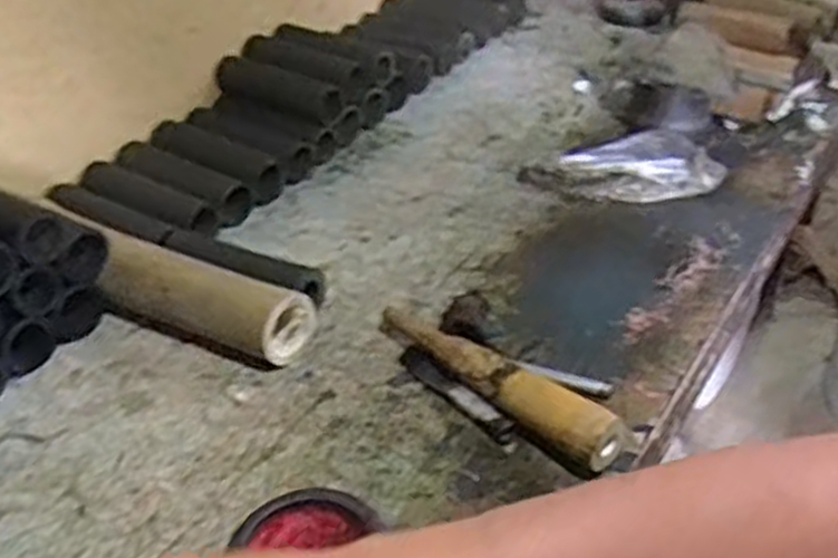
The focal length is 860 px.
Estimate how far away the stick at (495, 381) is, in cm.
79.7
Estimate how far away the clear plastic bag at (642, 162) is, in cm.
110.5
